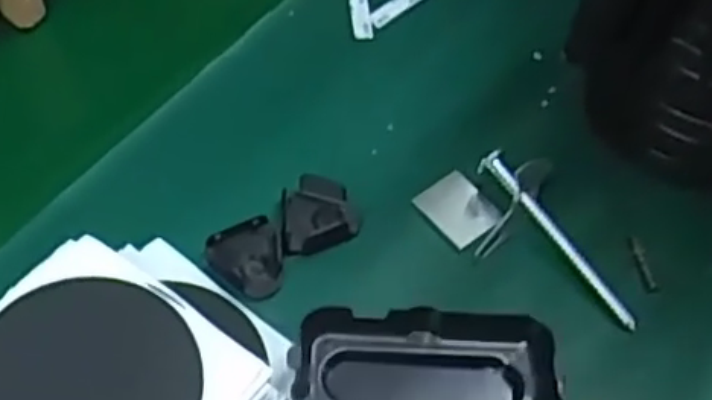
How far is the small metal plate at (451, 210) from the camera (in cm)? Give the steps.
Opposite edges: (432, 184), (483, 235)
Physical size ≈ 3.5 cm
Size in the image = sqrt((483 - 432)^2 + (235 - 184)^2) = 72 px
Focal length ≈ 890 px
Depth = focal length * physical size / size in the image = 890 * 3.5 / 72 = 43.3 cm
